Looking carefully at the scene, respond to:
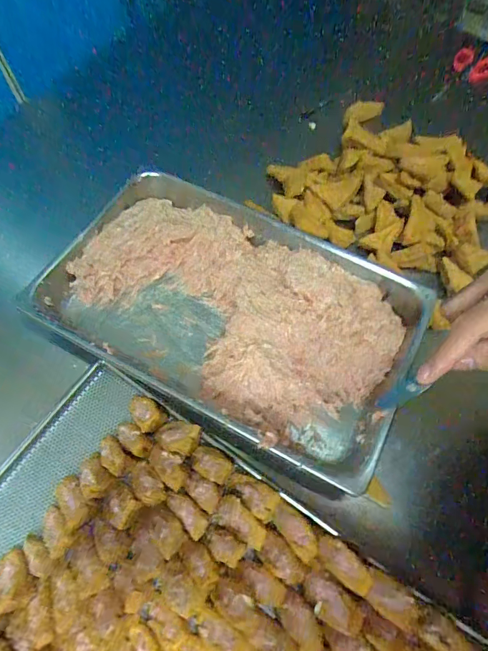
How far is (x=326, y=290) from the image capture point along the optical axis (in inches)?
24.23

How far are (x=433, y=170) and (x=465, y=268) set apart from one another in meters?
0.192

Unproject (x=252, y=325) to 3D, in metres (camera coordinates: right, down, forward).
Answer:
(0.013, 0.000, 0.590)

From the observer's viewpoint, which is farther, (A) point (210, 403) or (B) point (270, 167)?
(B) point (270, 167)

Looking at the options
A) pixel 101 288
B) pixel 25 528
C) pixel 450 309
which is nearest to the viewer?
pixel 450 309

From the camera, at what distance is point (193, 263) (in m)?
0.661

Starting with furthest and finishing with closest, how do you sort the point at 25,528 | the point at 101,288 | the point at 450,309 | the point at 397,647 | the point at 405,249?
1. the point at 405,249
2. the point at 101,288
3. the point at 25,528
4. the point at 397,647
5. the point at 450,309

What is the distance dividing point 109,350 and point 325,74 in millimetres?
571

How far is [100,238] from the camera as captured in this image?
25.17 inches

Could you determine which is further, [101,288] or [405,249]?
[405,249]

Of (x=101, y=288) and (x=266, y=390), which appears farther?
(x=101, y=288)

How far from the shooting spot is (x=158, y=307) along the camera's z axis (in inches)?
25.33

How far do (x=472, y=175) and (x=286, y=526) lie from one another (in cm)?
69.5

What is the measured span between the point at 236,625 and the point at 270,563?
6.9cm

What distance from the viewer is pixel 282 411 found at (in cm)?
55.8

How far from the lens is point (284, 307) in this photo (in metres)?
0.607

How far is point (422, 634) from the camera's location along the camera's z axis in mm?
429

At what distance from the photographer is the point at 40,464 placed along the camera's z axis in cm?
55.4

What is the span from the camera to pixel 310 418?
1.847 feet

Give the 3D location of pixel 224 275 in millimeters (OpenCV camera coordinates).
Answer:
(-32, -80, 639)

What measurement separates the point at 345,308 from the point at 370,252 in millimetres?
156

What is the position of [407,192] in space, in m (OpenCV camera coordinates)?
(0.291, -0.237, 0.706)

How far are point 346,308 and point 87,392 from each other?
40.0cm
